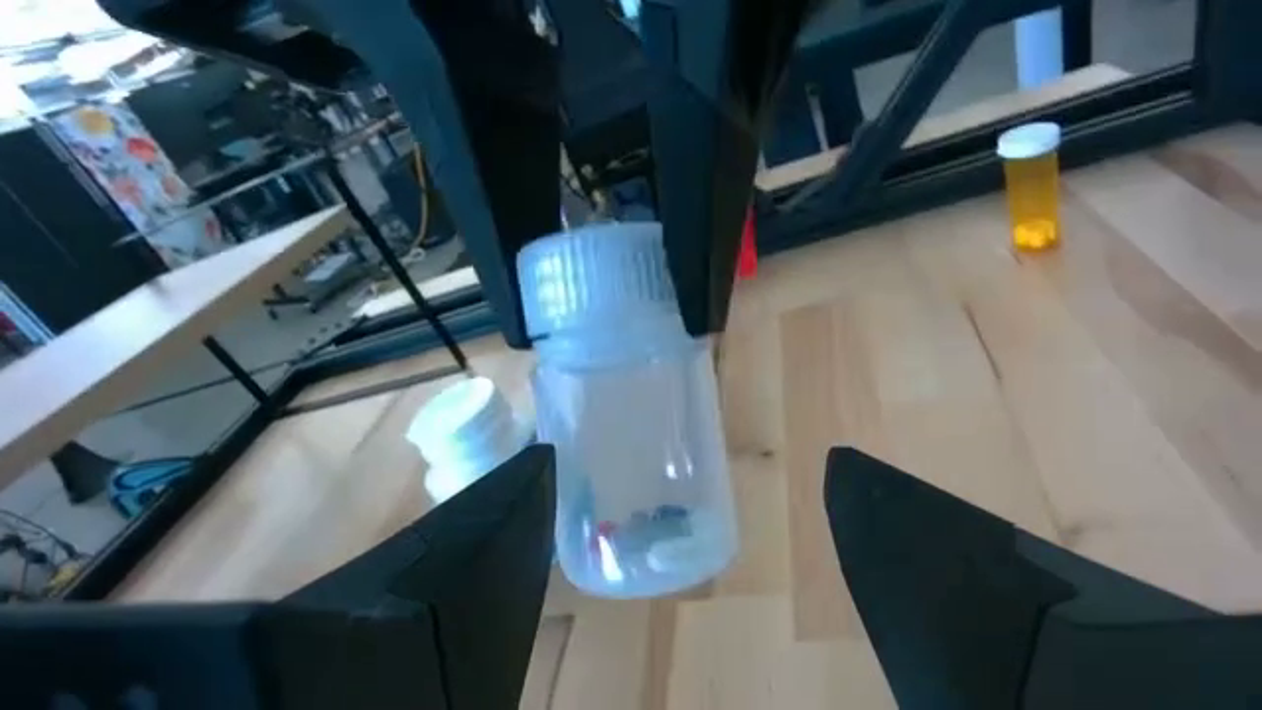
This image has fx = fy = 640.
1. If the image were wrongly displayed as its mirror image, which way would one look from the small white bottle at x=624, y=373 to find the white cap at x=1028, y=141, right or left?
left
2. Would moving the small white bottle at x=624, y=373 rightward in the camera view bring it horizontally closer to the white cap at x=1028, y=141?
yes
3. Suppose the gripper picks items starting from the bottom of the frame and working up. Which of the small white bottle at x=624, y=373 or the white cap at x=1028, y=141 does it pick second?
the white cap
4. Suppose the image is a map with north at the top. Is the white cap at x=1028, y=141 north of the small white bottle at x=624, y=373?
yes
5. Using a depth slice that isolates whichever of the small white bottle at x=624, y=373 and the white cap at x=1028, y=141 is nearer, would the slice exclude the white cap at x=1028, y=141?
yes
